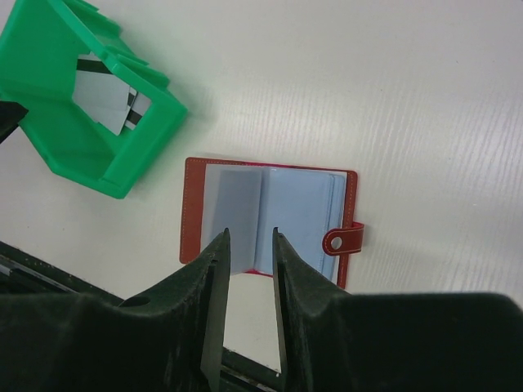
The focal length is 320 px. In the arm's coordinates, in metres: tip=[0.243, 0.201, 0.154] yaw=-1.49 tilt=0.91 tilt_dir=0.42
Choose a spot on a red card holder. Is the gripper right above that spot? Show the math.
Red card holder: pixel (349, 234)
Where the gripper would land: (317, 216)
Offset right in the image: about 0.029 m
Offset up in the image: about -0.011 m
Image right, in the arm's axes = (cos(yaw), sin(yaw)) = (cos(-1.49), sin(-1.49)) = (0.081, -0.997)
Image up, in the arm's axes = (-sin(yaw), cos(yaw)) = (0.997, 0.081)
Move = offset right * image right + offset up * image up = 0.029 * (0.081, -0.997) + (-0.011) * (0.997, 0.081) = (-0.009, -0.030) m
Target = tip + move = (0.243, 0.201) + (-0.009, -0.030) = (0.234, 0.171) m
Length of the move = sqrt((-0.009)^2 + (-0.030)^2) = 0.031 m
Lined up (within 0.02 m)? 0.031 >= 0.02, so no
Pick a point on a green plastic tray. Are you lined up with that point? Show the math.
Green plastic tray: pixel (46, 34)
Where the gripper would land: (317, 216)
Offset right in the image: about -0.268 m
Offset up in the image: about 0.183 m
Image right, in the arm's axes = (cos(yaw), sin(yaw)) = (cos(-1.49), sin(-1.49)) = (0.081, -0.997)
Image up, in the arm's axes = (-sin(yaw), cos(yaw)) = (0.997, 0.081)
Move = offset right * image right + offset up * image up = -0.268 * (0.081, -0.997) + 0.183 * (0.997, 0.081) = (0.161, 0.282) m
Target = tip + move = (0.243, 0.201) + (0.161, 0.282) = (0.404, 0.483) m
Length of the move = sqrt(0.161^2 + 0.282^2) = 0.325 m
Lined up (within 0.02 m)? 0.325 >= 0.02, so no
